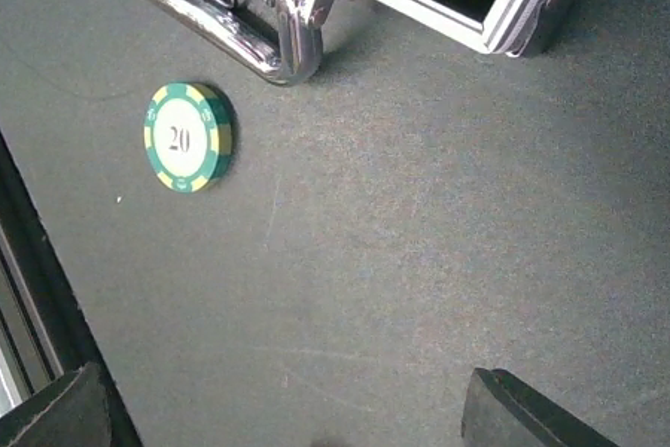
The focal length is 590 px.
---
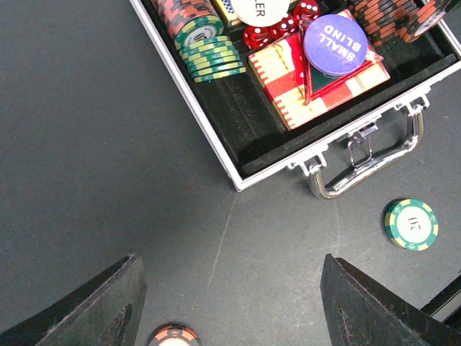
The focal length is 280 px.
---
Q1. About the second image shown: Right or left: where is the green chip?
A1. Right.

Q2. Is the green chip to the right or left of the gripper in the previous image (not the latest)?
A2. Left.

